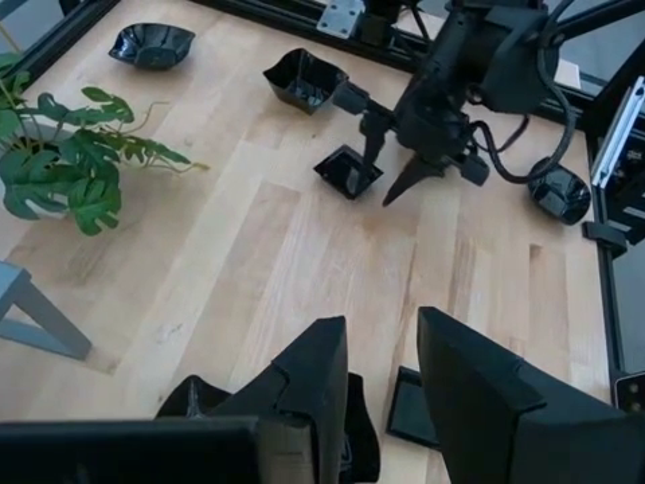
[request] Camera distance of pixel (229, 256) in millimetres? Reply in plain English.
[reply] The depth of pixel (229, 256) is 450 mm.
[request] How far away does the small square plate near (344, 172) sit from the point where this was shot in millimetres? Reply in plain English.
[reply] The small square plate near (344, 172) appears at a camera distance of 509 mm.
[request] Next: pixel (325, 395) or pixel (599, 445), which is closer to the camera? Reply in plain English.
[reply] When pixel (325, 395) and pixel (599, 445) are compared by distance to the camera, the closer is pixel (599, 445).
